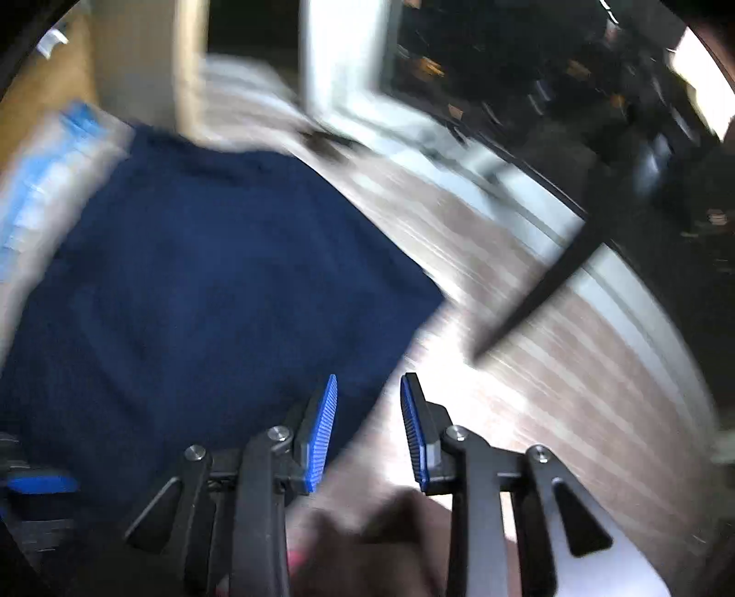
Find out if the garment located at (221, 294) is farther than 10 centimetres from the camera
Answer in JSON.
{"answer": true}
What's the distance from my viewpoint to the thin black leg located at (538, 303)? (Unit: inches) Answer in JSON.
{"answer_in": 4.8}
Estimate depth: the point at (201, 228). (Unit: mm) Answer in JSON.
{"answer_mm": 167}
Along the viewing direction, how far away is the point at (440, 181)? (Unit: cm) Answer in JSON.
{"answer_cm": 22.6}
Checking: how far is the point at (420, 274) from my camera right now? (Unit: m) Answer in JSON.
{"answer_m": 0.181}
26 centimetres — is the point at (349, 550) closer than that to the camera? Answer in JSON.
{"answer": true}
